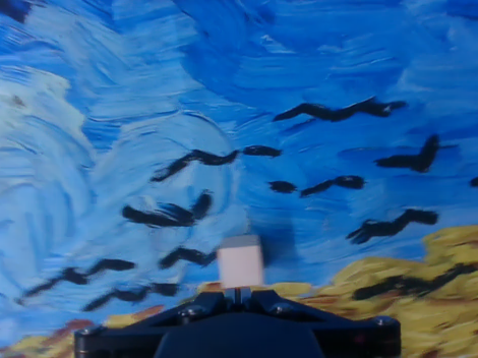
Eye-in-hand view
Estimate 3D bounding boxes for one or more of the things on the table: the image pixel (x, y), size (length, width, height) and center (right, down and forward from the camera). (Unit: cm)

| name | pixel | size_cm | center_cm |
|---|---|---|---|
| white cube | [240, 262] | [3.3, 3.1, 3.0] | [0.1, 5.8, 34.3] |

